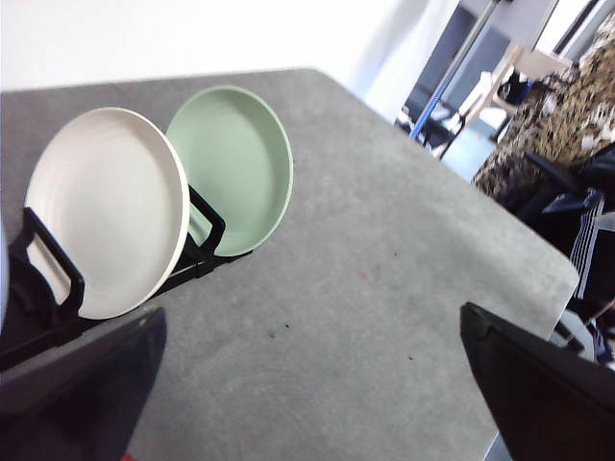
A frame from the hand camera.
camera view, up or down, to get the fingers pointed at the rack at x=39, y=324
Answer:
Down
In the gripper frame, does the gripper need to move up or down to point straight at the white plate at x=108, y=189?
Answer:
Down
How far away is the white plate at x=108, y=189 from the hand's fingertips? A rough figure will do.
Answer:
About 0.39m
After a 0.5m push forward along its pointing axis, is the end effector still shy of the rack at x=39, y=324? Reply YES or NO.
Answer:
NO
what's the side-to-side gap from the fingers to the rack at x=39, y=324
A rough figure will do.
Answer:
0.26m to the left
